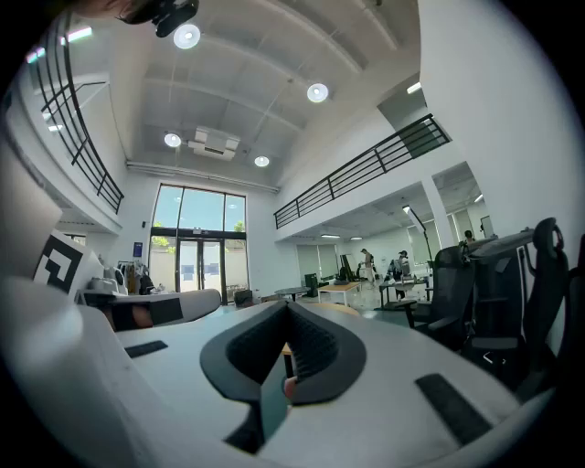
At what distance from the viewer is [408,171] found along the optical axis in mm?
1939

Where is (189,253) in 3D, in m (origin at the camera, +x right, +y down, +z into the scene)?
(-3.285, 0.603, 3.938)

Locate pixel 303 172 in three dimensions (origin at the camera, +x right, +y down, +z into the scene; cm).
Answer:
(48.4, -218.3, 452.4)

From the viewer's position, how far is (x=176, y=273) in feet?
11.561

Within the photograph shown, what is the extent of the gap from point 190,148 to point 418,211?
8272mm

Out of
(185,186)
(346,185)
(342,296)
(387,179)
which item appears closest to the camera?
(387,179)

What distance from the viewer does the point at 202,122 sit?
10.433 feet

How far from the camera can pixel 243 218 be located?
17.470 feet

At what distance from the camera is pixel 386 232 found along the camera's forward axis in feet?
19.040

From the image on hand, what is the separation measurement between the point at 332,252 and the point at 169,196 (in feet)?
25.756

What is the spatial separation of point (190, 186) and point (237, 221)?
219.7cm

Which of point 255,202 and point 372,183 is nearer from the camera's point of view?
point 372,183

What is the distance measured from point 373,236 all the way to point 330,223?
10.828 feet

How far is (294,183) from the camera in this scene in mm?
4932

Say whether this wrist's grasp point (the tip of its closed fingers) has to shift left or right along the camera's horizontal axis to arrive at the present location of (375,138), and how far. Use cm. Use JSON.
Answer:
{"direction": "right", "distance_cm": 202.6}

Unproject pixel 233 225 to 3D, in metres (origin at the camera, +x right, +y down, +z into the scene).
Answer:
(-2.136, -0.377, 5.015)

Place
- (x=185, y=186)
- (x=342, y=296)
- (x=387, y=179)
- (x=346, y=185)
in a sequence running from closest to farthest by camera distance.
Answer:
1. (x=387, y=179)
2. (x=346, y=185)
3. (x=185, y=186)
4. (x=342, y=296)

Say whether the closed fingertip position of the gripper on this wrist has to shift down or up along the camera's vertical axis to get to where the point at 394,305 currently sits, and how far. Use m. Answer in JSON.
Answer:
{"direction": "down", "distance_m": 0.554}

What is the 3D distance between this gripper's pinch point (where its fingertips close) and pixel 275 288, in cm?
542.5

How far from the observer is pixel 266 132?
13.381ft

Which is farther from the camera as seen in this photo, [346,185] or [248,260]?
[248,260]

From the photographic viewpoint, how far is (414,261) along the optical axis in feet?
16.168

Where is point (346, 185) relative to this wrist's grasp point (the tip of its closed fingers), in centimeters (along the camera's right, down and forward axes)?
(141.6, -129.6, 305.9)

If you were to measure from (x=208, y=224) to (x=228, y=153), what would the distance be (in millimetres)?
2525

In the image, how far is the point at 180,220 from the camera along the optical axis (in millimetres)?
3924

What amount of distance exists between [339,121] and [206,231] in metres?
5.488
